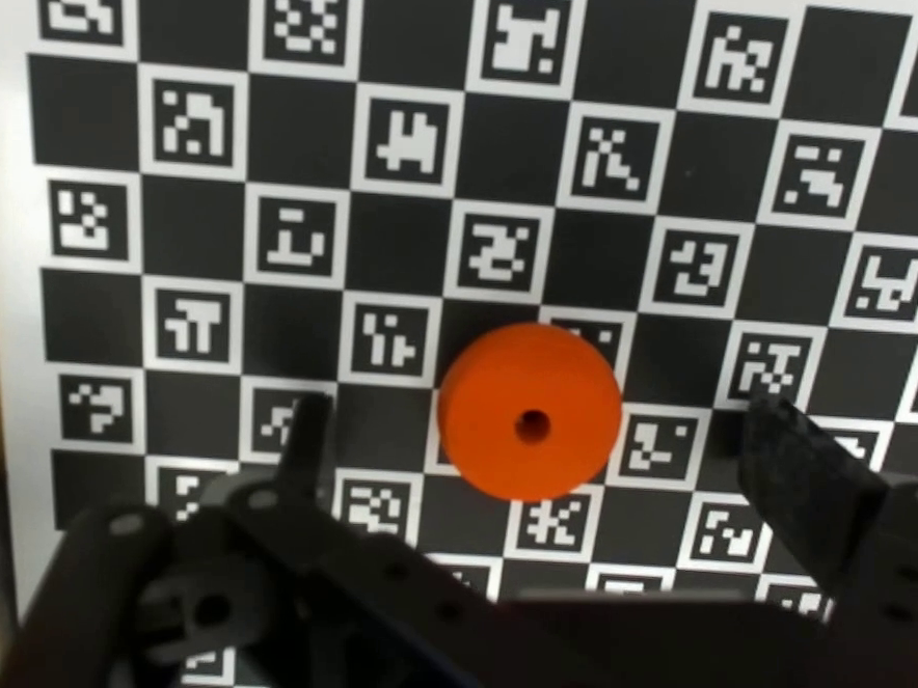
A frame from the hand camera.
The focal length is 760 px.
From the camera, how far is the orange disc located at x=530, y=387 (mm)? It's about 149 mm away.
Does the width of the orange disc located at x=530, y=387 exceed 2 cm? yes
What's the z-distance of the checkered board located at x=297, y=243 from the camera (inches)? It's 5.9 in away.
